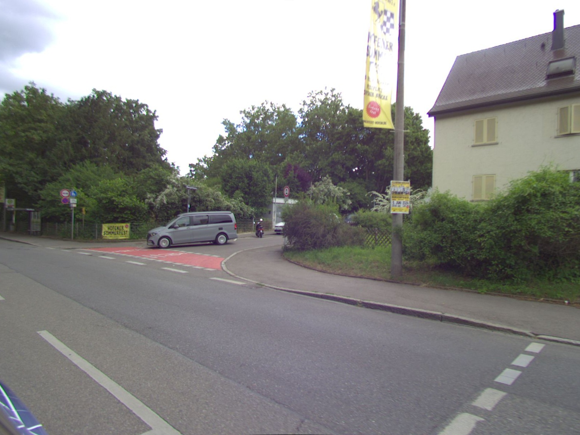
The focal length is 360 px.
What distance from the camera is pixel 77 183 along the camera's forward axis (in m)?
30.7

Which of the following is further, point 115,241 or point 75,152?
point 75,152

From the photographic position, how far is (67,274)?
452 inches

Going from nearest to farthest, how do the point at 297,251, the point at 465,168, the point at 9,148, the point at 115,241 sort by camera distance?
the point at 297,251 < the point at 465,168 < the point at 115,241 < the point at 9,148

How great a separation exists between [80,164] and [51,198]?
5212 mm

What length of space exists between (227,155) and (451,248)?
203ft

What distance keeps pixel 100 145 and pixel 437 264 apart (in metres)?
32.3

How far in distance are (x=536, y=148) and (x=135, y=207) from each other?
76.7ft

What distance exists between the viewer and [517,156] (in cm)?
1785

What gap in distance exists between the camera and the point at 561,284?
7.55m

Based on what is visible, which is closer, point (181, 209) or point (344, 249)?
point (344, 249)

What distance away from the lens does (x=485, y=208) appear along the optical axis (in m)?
9.02

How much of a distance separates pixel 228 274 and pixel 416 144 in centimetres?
4016

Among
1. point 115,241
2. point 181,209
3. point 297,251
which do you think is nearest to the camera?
point 297,251

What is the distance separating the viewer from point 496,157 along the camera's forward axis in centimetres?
1851

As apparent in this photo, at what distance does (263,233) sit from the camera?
26182 mm

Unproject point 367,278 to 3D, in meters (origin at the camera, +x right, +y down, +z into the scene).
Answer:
(2.15, 1.65, 10.05)

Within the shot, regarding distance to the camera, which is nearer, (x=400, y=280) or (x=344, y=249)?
(x=400, y=280)

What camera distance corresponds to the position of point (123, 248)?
73.3 feet

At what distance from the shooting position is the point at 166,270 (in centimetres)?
1280

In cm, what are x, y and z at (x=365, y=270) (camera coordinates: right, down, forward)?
(222, 151, 1062)

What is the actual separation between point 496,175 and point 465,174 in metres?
1.51

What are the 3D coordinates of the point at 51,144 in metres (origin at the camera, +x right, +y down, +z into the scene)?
(-22.02, -6.56, 33.45)
